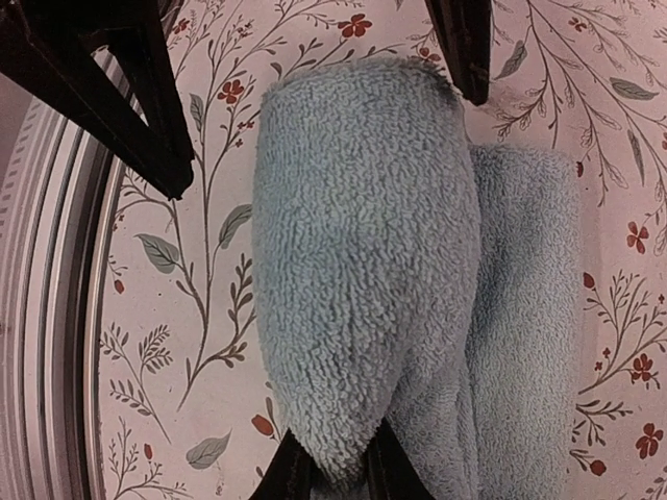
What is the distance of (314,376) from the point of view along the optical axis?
0.071m

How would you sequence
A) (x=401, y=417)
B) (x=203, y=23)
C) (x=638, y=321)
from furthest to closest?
1. (x=203, y=23)
2. (x=638, y=321)
3. (x=401, y=417)

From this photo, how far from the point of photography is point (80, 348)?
0.604 ft

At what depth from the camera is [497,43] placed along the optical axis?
0.496 feet

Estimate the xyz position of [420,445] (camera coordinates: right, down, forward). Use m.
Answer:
(0.025, 0.057, 0.090)

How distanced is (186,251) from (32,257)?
0.144 metres

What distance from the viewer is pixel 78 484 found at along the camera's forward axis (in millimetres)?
158

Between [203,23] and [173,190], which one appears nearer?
[173,190]

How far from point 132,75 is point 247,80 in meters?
0.086

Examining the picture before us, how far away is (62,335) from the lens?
0.576ft

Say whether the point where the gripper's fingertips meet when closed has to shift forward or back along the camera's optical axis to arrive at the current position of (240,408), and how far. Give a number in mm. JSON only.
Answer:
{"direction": "forward", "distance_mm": 45}

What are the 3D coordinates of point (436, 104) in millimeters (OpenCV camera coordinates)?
(25, -35, 80)

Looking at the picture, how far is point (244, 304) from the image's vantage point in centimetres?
14.8

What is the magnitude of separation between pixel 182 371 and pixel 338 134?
0.420ft

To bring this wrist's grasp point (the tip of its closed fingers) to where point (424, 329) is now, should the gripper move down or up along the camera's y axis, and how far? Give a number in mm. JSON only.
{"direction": "up", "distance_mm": 33}

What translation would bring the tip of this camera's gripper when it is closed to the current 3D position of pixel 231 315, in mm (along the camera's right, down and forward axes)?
(-46, -23, 55)

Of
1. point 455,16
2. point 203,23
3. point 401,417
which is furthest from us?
point 203,23

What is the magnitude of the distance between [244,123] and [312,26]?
0.235 ft

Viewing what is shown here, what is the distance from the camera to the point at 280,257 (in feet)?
0.267

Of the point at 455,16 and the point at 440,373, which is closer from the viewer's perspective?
the point at 455,16

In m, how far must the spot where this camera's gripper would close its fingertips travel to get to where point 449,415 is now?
0.033

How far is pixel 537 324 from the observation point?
0.107 m

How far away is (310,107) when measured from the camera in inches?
3.31

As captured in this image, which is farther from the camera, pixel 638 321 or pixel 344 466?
pixel 638 321

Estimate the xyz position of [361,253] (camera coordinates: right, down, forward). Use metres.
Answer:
(0.006, 0.001, 0.076)

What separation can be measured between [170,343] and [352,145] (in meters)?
0.128

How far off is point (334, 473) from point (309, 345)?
0.098 ft
